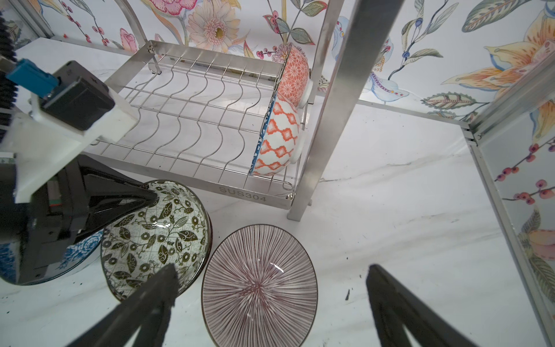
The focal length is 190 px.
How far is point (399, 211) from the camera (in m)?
0.316
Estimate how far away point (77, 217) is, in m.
0.148
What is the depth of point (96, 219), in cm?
19.6
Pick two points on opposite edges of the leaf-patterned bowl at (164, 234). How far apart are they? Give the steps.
Physical span: about 11.8 cm
Opposite edges: (101, 244), (212, 233)
Span in the image = sqrt((212 - 101)^2 + (244 - 233)^2) = 112 px
